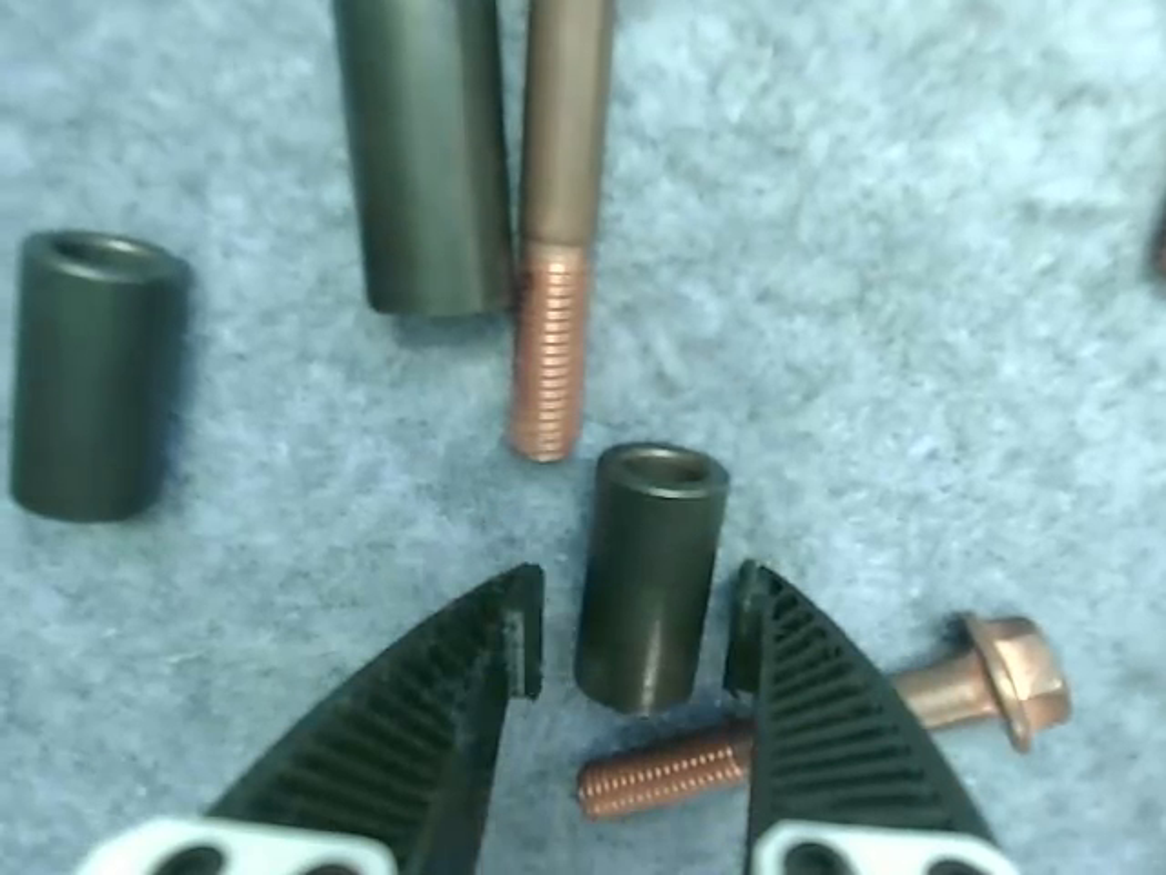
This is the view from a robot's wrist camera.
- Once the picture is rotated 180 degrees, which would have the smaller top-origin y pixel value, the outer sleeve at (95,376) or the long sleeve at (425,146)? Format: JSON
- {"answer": "the outer sleeve"}
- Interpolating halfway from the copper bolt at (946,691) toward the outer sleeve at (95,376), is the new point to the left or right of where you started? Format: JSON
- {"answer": "left"}
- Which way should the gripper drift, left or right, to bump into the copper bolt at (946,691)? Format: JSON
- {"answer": "right"}
